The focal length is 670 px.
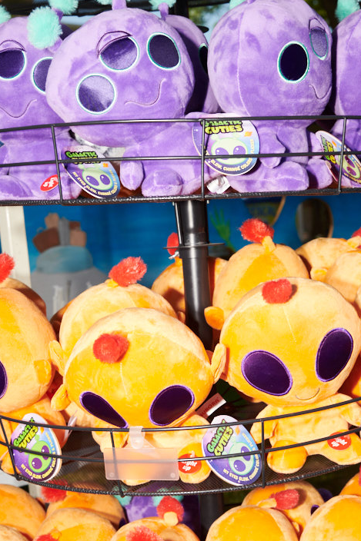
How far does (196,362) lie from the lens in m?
0.76

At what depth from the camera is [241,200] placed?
213 centimetres

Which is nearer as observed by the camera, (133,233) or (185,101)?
(185,101)

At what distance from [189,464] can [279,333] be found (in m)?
0.19

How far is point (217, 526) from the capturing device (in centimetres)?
93

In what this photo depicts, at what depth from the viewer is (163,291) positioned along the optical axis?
1096mm

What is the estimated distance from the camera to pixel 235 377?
803mm

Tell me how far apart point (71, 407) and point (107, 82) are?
43 centimetres

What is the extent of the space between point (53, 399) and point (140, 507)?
404 mm

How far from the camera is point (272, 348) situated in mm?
762

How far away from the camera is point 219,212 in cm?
216

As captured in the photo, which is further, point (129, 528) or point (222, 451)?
point (129, 528)

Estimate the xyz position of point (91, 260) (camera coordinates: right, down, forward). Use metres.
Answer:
(-0.24, -0.02, 1.80)

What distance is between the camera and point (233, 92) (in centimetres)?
83

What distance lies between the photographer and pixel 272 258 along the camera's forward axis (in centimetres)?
99

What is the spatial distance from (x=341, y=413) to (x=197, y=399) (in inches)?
7.9

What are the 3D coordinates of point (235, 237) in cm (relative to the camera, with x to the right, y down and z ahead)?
(17, -10, 211)

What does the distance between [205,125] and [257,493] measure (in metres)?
0.60

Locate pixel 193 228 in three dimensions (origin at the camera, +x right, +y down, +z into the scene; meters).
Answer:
(0.02, -0.06, 0.95)

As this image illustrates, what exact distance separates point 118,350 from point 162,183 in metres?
0.21

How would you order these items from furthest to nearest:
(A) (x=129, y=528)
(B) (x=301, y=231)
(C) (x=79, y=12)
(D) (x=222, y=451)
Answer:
(B) (x=301, y=231) > (C) (x=79, y=12) > (A) (x=129, y=528) > (D) (x=222, y=451)

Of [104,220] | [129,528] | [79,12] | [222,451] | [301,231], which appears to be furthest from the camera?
[301,231]

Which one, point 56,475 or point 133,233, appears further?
point 133,233
